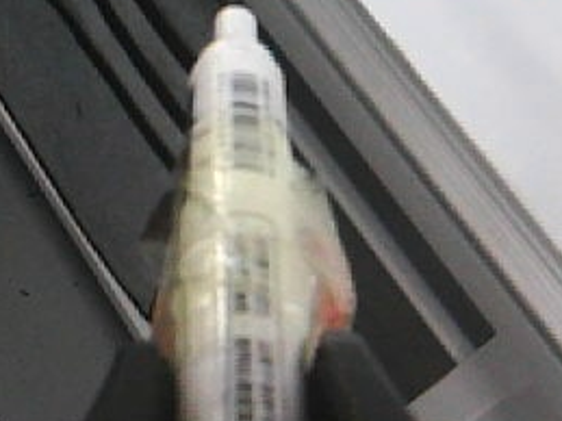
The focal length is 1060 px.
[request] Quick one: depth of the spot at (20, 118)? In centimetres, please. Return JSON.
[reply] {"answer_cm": 71.6}
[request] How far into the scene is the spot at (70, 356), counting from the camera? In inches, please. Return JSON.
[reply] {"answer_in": 43.8}
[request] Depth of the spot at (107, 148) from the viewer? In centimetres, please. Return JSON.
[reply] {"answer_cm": 61.2}
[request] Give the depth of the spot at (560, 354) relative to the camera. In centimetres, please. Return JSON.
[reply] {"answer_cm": 32.4}
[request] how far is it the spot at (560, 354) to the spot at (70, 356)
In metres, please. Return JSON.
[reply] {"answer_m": 0.850}
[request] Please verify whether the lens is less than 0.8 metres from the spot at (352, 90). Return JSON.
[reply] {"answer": true}
